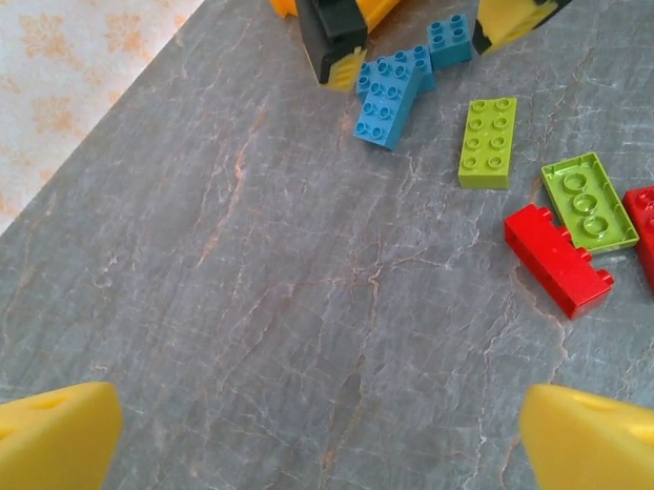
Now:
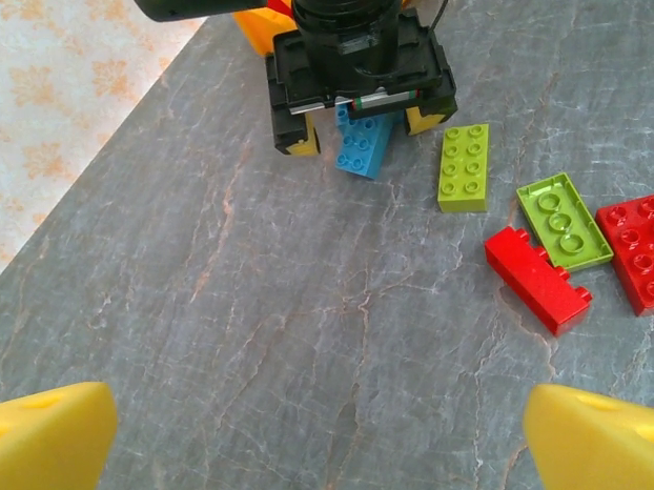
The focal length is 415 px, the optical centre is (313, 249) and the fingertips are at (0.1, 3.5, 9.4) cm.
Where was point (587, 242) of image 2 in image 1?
[611, 225]
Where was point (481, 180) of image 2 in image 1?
[504, 155]
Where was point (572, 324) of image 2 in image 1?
[589, 307]
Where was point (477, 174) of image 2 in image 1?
[502, 149]
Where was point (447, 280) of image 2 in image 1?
[462, 256]
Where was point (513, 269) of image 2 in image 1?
[532, 248]
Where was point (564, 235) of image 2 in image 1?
[588, 216]
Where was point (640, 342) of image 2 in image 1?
out of view
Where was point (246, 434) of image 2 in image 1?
[248, 399]
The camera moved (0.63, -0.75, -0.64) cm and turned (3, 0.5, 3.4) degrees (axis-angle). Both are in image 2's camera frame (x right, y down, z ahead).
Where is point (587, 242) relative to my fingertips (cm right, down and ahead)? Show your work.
Same point in image 1: (611, 225)
Lens distortion: small, but the point shifts too little to triangulate reliably
Depth ≈ 25.2 cm
Right of the camera ≈ 16.8 cm
Down from the camera ≈ -0.4 cm
Offset = (right, down, depth) - fingertips = (16.8, -0.4, 25.2) - (0.1, 3.5, 9.4) = (16.7, -3.9, 15.8) cm
Between the fingers? no
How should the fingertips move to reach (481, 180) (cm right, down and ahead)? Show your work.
Same point in image 1: (504, 155)
Lens distortion: small
Corrected for the turn = (504, 155) rotated by (-3, -0.5, -3.4) degrees = (492, 167)
Shift in y = 167 - 180 = -13 px
Pixels from centre = 167 - 249 = -82 px
Depth = (focal length × move down - pixels from centre × move ahead) / shift = (415 × (-0.75) - (-82) × (-0.64)) / (-13) = (-311.25 - 52.48) / (-13) = -363.73 / (-13) = 28.0 cm
Right of the camera = (x - centre x) × depth / focal length = (481 - 313) × 28.0 / 415 = 11.3 cm
Down from the camera = (y - centre y) × depth / focal length = (180 - 249) × 28.0 / 415 = -4.7 cm
Offset = (right, down, depth) - fingertips = (11.3, -4.7, 28.0) - (0.1, 3.5, 9.4) = (11.2, -8.2, 18.6) cm
Between the fingers? no
